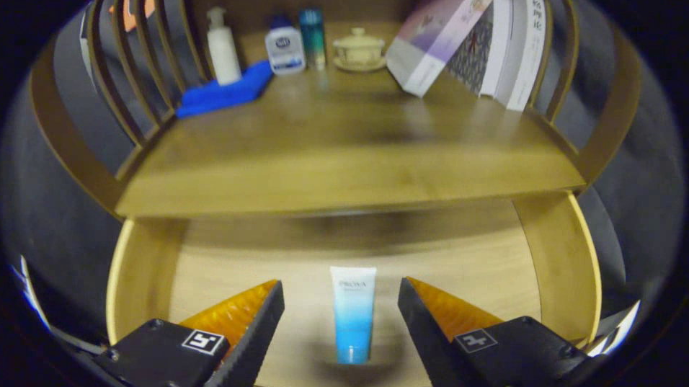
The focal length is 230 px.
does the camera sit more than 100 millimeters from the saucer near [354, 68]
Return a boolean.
True
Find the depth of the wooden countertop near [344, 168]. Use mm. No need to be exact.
156 millimeters.
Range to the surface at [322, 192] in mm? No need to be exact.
142 millimeters.
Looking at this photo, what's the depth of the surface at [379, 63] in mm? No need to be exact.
319 millimeters.
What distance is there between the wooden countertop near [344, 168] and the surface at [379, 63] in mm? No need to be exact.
282 millimeters.
